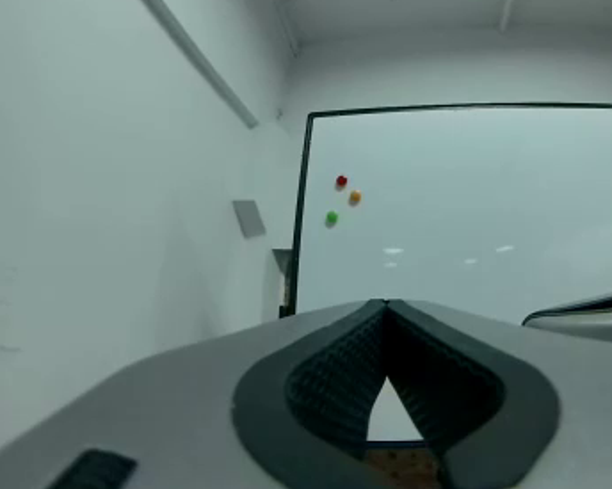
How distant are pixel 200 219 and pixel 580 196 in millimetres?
1412

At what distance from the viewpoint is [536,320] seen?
11.7 cm

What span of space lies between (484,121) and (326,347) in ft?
2.624

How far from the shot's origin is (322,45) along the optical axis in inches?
69.41

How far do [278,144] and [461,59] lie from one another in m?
1.382

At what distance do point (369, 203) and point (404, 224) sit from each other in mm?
106

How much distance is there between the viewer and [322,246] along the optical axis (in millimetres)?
679

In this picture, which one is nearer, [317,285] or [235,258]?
[317,285]

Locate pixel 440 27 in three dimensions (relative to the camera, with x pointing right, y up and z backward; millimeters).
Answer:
(945, 1626, -1407)

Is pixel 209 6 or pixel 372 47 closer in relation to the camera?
pixel 209 6

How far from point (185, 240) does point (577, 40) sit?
2916 millimetres

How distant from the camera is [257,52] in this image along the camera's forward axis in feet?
4.620

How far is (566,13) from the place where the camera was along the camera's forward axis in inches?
34.93

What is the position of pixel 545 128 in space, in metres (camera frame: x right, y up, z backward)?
(0.681, 0.305, -0.520)

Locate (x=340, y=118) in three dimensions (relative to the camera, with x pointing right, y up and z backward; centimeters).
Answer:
(9.1, 37.4, -73.8)

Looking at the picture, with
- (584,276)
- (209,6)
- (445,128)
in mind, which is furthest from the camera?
(209,6)

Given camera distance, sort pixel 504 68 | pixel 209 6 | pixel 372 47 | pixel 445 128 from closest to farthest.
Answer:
pixel 445 128
pixel 209 6
pixel 504 68
pixel 372 47

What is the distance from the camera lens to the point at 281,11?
59.36 inches

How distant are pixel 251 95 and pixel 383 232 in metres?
1.252

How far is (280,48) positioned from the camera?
1.632m

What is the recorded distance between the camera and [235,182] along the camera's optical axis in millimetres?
1448

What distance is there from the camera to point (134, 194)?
3.030 ft

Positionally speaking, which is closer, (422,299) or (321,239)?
(422,299)
